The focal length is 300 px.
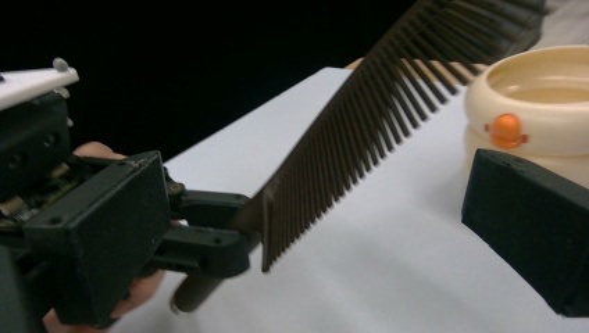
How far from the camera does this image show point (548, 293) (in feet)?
0.225

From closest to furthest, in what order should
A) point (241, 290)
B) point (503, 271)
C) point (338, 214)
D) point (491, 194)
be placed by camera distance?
point (491, 194), point (503, 271), point (241, 290), point (338, 214)

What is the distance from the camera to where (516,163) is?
0.260 feet

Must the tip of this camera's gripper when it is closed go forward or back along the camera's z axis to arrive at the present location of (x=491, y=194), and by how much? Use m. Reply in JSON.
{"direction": "back", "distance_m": 0.029}

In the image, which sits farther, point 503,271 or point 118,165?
point 503,271

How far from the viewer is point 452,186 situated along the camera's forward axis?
27.3cm

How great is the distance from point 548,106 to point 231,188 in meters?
0.313

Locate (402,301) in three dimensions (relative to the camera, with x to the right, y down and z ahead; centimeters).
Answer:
(7.5, 9.4, 20.9)

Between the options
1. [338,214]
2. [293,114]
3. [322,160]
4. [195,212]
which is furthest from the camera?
[293,114]

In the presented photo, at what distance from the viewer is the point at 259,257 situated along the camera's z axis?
0.921ft

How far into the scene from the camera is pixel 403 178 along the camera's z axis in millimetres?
301

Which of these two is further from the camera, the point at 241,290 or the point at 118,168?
the point at 241,290

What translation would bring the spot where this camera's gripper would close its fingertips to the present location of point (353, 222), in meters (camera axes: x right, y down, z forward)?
(0.046, 0.045, 0.164)

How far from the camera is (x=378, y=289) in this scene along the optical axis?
0.221m

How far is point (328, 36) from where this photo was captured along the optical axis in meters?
1.350

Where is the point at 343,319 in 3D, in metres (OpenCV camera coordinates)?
(0.035, 0.108, 0.212)

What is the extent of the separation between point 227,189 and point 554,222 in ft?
1.131

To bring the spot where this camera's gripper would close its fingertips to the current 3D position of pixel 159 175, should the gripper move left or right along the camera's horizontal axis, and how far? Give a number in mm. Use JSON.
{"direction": "left", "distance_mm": 46}

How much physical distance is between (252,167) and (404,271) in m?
0.238

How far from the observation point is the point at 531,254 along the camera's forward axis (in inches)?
2.84

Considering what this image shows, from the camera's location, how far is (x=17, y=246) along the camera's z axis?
0.116m

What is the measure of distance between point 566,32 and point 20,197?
255.0 centimetres

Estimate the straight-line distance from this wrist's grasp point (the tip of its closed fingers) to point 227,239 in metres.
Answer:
0.048

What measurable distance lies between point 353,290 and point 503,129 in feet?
0.489

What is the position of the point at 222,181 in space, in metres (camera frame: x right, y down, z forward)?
(-0.094, 0.020, 0.398)

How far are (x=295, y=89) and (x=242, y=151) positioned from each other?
0.189 m
